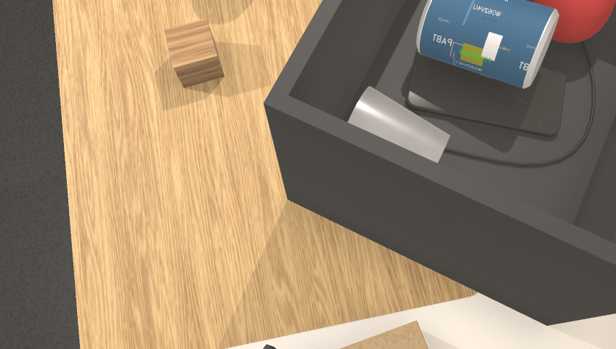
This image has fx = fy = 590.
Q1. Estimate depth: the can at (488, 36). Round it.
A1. 52 centimeters

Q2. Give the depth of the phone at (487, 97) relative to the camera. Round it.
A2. 58 centimeters

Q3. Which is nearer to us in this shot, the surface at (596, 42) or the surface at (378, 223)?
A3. the surface at (378, 223)

